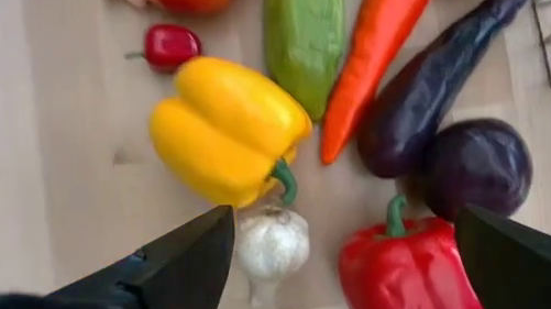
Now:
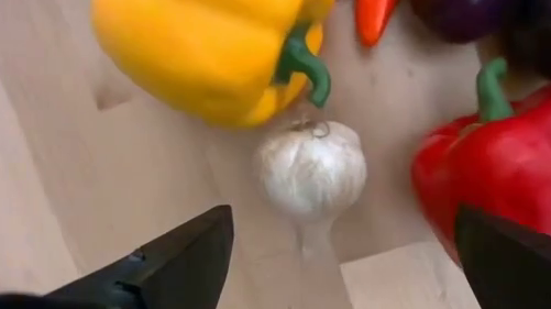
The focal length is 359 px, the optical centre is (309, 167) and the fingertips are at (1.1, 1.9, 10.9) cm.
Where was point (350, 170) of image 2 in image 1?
[299, 250]
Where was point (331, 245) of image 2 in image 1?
[274, 300]
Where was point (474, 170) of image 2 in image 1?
[376, 267]
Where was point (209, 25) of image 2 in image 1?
[229, 147]
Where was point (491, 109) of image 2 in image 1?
[392, 228]
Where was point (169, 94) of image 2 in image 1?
[189, 179]
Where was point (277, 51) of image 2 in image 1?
[268, 171]
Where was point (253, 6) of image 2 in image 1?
[261, 143]
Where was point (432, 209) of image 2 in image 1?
[347, 288]
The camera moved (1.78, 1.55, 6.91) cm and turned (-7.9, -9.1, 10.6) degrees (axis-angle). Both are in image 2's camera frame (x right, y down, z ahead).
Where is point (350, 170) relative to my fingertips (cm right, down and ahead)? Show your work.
Match in image 1: (299, 250)
Lens distortion: small
With the camera's turn undone = (299, 250) rotated by (7.9, 9.1, -10.6) degrees = (366, 195)
Parallax in y = 195 − 170 = 25 px
Pixels from centre = 195 − 167 = 28 px
Depth = (focal length × move down − pixels from centre × move ahead) ÷ parallax = (359 × 1.55 − 28 × 6.91) ÷ 25 = (556.45 − 193.48) ÷ 25 = 362.97 ÷ 25 = 14.5 cm
Right of the camera = (x − centre x) × depth ÷ focal length = (350 − 309) × 14.5 ÷ 359 = 1.7 cm
Down from the camera = (y − centre y) × depth ÷ focal length = (170 − 167) × 14.5 ÷ 359 = 0.1 cm
Offset = (right, down, depth) − fingertips = (1.7, 0.1, 14.5) − (1.1, 1.9, 10.9) = (0.6, -1.8, 3.6) cm
If I closed now, would that point be between the fingertips? no
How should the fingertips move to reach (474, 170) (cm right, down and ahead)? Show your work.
Match in image 1: (376, 267)
Lens distortion: small
With the camera's turn undone = (376, 267) rotated by (7.9, 9.1, -10.6) degrees = (448, 199)
Parallax in y = 199 − 170 = 29 px
Pixels from centre = 199 − 167 = 32 px
Depth = (focal length × move down − pixels from centre × move ahead) ÷ parallax = (359 × 1.55 − 32 × 6.91) ÷ 29 = (556.45 − 221.12) ÷ 29 = 335.33 ÷ 29 = 11.6 cm
Right of the camera = (x − centre x) × depth ÷ focal length = (474 − 309) × 11.6 ÷ 359 = 5.3 cm
Down from the camera = (y − centre y) × depth ÷ focal length = (170 − 167) × 11.6 ÷ 359 = 0.1 cm
Offset = (right, down, depth) − fingertips = (5.3, 0.1, 11.6) − (1.1, 1.9, 10.9) = (4.2, -1.8, 0.7) cm
If I closed now, would that point be between the fingertips? maybe
